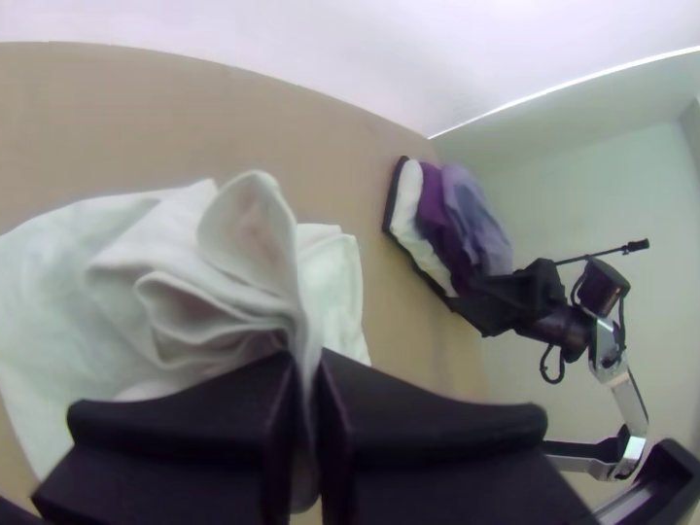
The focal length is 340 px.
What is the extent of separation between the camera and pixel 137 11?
0.286m

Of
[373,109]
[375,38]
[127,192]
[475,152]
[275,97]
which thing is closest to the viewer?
[127,192]

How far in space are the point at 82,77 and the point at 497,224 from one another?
70.0 cm

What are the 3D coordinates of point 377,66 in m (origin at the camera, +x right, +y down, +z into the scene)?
(0.070, -0.412, 0.622)

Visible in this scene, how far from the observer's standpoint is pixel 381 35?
20.52 inches

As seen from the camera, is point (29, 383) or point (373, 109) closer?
point (29, 383)

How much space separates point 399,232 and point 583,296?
289mm

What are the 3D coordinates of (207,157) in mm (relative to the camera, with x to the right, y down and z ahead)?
(-146, -110, 315)

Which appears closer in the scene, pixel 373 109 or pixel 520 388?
pixel 373 109

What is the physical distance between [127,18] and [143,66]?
144 millimetres

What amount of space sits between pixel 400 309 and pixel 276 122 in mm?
334

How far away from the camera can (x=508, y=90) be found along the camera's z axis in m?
0.827

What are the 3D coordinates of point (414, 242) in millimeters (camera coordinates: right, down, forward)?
(102, -31, 521)

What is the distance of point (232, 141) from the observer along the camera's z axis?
1.129 feet

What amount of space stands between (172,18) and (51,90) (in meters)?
0.239

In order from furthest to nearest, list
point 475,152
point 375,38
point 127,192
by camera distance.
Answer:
point 475,152
point 375,38
point 127,192

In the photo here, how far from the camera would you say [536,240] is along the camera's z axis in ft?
5.707

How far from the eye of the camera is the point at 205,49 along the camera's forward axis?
419 mm

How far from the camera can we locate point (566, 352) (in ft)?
1.235

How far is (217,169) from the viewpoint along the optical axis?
1.059ft

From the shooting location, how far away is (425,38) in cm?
55.1

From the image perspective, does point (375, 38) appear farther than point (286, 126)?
Yes

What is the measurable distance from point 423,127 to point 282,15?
2.225 feet
